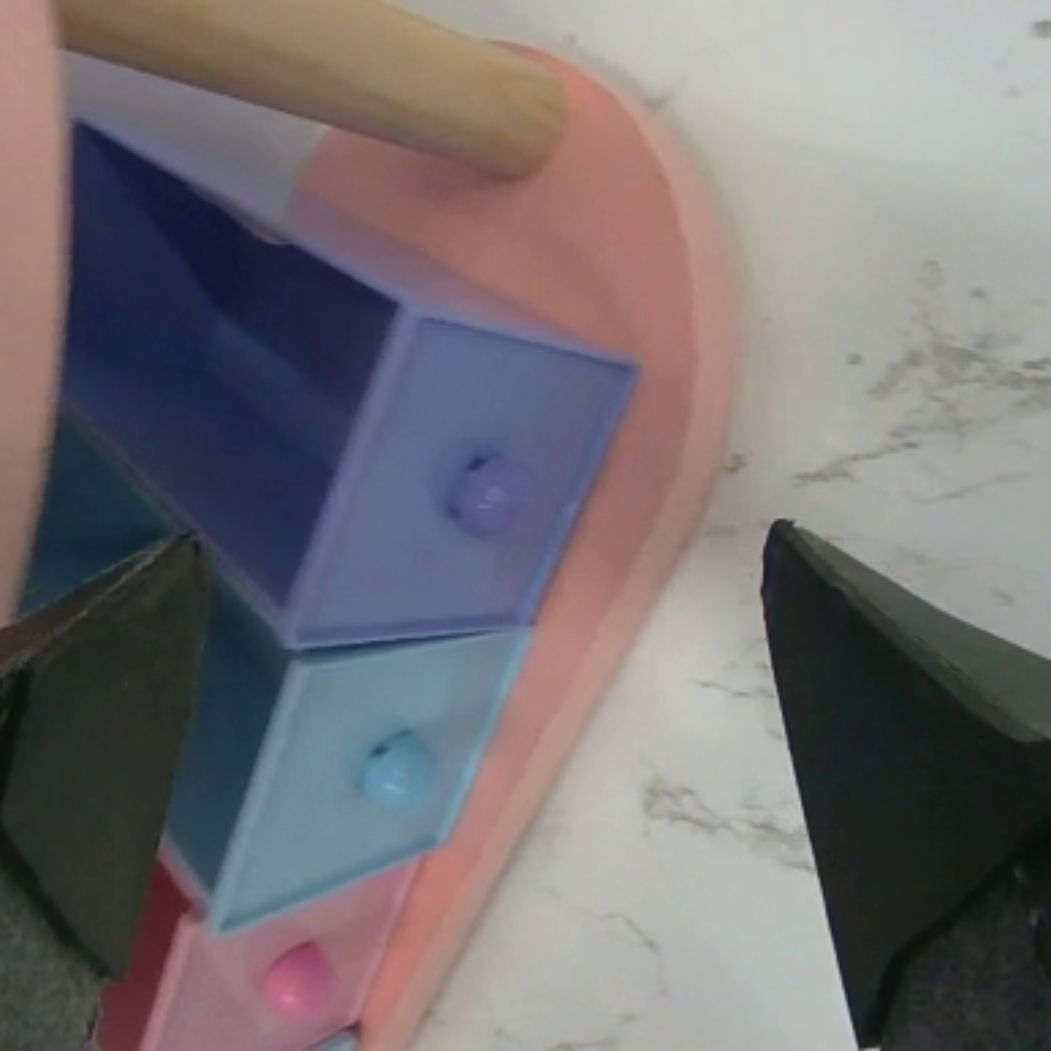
The round knob near [300, 979] is roughly 0.02 m across.
